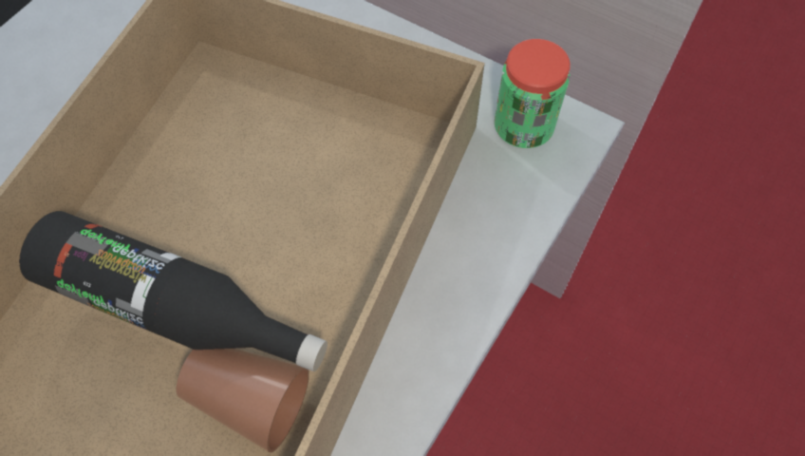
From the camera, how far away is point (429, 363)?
761mm

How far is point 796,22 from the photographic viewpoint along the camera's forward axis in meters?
2.13

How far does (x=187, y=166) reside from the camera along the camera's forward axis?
34.51 inches

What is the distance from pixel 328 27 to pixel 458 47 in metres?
0.20

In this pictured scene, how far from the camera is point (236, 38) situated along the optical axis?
0.93 m

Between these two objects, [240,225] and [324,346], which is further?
[240,225]

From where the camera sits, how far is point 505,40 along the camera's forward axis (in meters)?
1.14

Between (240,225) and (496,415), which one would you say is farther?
(496,415)

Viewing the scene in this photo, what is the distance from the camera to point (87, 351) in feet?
2.52

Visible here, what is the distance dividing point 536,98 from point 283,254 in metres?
0.33

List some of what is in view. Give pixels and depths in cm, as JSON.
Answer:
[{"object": "cup", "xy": [245, 392], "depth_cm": 66.3}, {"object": "jar", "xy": [532, 92], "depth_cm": 79.3}]

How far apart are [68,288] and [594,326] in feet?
4.19

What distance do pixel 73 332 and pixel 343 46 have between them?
442mm

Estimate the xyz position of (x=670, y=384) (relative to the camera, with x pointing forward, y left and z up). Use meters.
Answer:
(1.624, -0.603, -0.351)

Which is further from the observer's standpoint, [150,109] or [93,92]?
[150,109]

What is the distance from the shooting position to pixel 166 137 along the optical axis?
0.90 metres

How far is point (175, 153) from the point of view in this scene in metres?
0.89

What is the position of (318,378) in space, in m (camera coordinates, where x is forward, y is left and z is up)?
(0.751, 0.087, -0.157)
